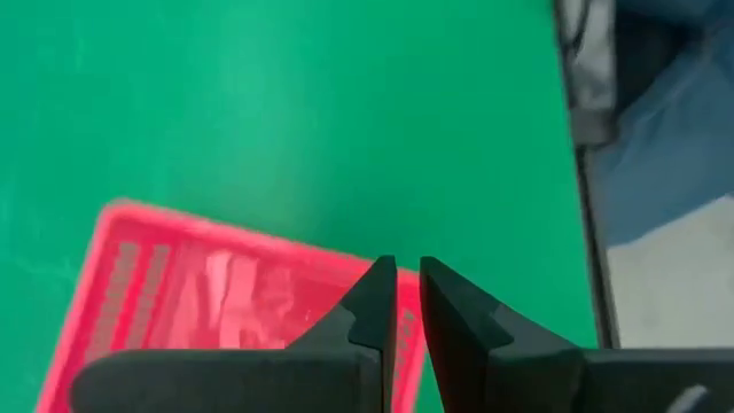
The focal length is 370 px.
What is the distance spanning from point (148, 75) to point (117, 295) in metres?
0.132

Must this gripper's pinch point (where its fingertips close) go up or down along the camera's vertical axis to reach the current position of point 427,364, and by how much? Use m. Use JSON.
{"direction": "down", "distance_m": 0.078}

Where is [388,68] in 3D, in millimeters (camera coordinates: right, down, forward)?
(12, -94, 245)

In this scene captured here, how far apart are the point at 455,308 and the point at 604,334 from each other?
246 millimetres

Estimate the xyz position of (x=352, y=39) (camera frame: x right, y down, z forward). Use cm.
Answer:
(-1.1, -11.2, 24.3)

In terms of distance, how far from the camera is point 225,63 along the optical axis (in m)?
0.230

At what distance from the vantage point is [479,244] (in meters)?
0.243

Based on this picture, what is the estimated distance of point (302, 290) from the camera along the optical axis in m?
0.225

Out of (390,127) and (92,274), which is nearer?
(92,274)

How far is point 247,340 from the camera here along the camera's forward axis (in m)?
0.218

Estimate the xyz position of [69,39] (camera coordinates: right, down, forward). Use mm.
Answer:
(-179, -102, 219)

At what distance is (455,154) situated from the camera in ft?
0.807

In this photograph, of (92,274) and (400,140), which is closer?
(92,274)

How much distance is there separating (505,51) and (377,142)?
0.371ft

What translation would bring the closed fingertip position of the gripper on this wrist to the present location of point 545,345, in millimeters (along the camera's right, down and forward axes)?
(17, 2, -52)

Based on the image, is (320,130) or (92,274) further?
(320,130)

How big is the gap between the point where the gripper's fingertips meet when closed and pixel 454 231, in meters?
0.140

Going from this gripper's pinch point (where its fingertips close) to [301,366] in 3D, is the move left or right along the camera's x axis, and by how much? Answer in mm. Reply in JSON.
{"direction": "left", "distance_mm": 17}

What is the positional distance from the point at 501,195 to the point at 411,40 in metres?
0.120

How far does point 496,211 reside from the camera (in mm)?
247

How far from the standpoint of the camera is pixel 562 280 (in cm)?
24.9

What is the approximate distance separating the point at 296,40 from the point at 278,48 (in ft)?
0.043

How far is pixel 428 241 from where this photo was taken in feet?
0.782

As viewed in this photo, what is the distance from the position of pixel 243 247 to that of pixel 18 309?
12.4 cm

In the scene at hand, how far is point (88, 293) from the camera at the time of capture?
18.0cm
